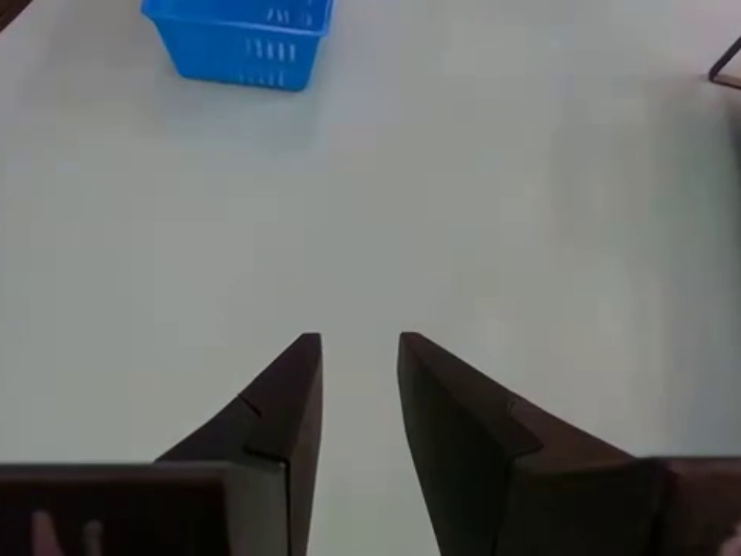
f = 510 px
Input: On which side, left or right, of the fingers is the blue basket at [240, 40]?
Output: left
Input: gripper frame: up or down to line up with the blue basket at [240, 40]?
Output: up
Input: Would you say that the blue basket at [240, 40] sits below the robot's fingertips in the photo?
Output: no
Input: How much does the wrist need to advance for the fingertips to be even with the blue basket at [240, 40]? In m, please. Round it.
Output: 0.24 meters
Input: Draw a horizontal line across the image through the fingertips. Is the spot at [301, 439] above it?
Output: no
